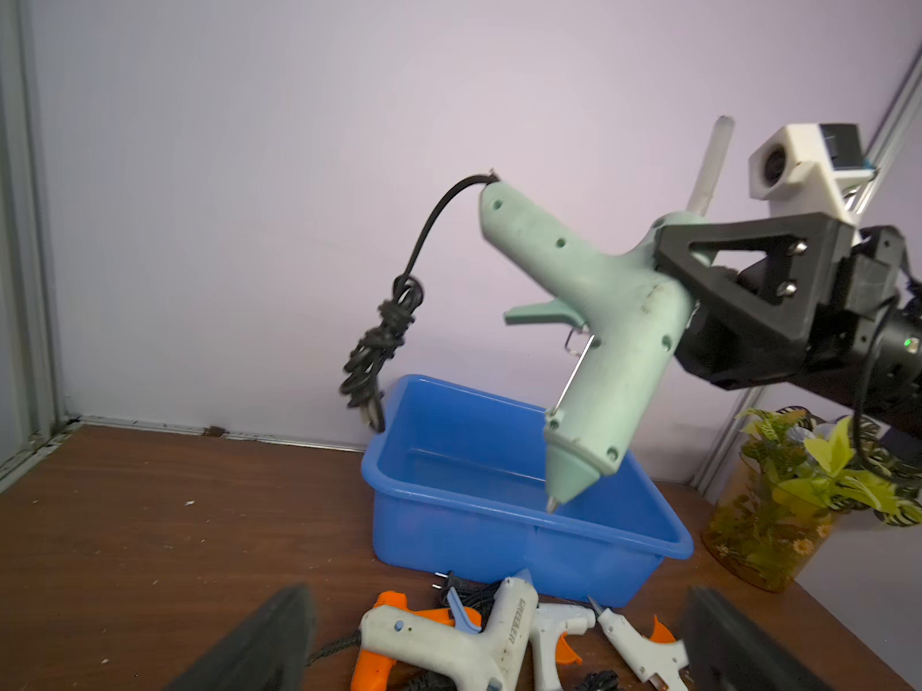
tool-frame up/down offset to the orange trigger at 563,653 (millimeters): 338 down
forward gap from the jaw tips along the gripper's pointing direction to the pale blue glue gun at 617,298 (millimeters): 134
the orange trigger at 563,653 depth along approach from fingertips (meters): 0.174
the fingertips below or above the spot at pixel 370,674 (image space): above
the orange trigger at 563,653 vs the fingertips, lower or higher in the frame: lower
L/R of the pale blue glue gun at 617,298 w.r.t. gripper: right
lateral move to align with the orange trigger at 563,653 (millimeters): 78 right
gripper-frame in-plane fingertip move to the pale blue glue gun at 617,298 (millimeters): 67 right and 29 up
